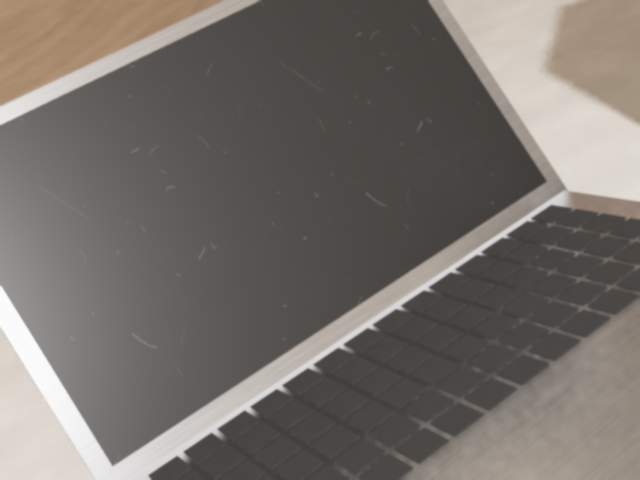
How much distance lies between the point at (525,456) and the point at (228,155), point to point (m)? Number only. 0.224
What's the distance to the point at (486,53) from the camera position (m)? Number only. 0.933
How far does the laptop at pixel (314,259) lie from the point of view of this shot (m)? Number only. 0.510
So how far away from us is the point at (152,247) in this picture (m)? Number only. 0.486
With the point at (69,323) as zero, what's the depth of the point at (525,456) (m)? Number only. -0.095
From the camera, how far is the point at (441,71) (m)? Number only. 0.562
